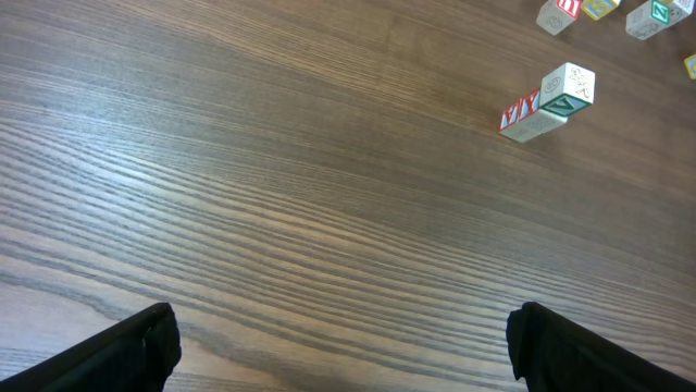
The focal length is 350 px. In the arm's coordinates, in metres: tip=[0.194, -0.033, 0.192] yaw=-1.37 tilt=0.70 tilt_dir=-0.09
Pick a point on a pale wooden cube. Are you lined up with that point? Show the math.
Pale wooden cube: pixel (569, 82)
Going straight down, the gripper lands at: (287, 287)
Error right in the picture ≈ 0.217 m
Error up in the picture ≈ 0.170 m
Picture right, in the arm's axes = (cos(yaw), sin(yaw)) = (cos(-1.37), sin(-1.37)) = (0.199, -0.980)
Picture up, in the arm's axes = (-sin(yaw), cos(yaw)) = (0.980, 0.199)
Move = error right × picture right + error up × picture up = 0.217 × (0.199, -0.980) + 0.170 × (0.980, 0.199) = (0.210, -0.179) m
Goal = tip + move = (0.194, -0.033) + (0.210, -0.179) = (0.404, -0.212) m
Distance to move = √(0.210² + (-0.179)²) = 0.276 m
Lined up (within 0.02 m)? 0.276 ≥ 0.02, so no
